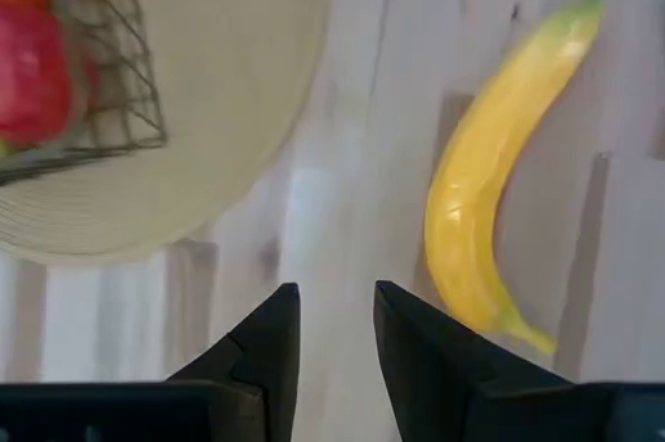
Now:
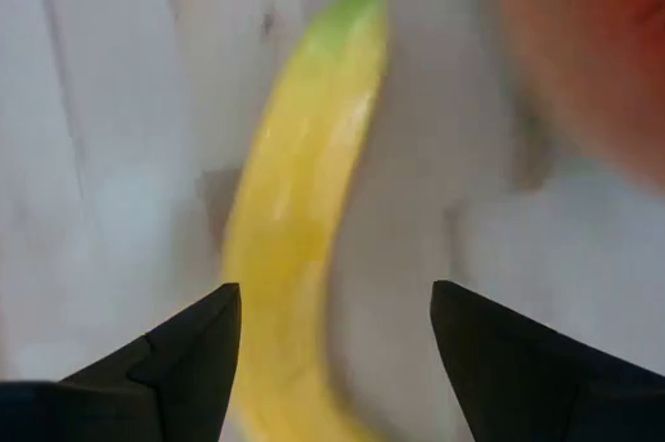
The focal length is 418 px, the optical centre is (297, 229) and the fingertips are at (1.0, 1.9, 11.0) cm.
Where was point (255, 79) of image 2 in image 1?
[496, 45]
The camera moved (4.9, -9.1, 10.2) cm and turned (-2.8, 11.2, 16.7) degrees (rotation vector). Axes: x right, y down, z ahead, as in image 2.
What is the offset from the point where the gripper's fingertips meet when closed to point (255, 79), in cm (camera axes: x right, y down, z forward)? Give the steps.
Match in image 1: (496, 45)
Lens distortion: small
With the camera's turn undone = (496, 45) rotated by (2.8, -11.2, -16.7) degrees = (348, -5)
Parallax in x = 348 − 255 = 93 px
Pixels from centre = 348 − 297 = 51 px
Depth = (focal length × move right − pixels from centre × move ahead) / parallax = (418 × 4.9 − 51 × 10.2) / 93 = (2048.2 − 520.2) / 93 = 1528 / 93 = 16.4 cm
Right of the camera = (x − centre x) × depth / focal length = (255 − 297) × 16.4 / 418 = -1.6 cm
Down from the camera = (y − centre y) × depth / focal length = (79 − 229) × 16.4 / 418 = -5.9 cm
Offset = (right, down, depth) − fingertips = (-1.6, -5.9, 16.4) − (1.0, 1.9, 11.0) = (-2.6, -7.8, 5.4) cm
Is that point where the fingertips would close? no
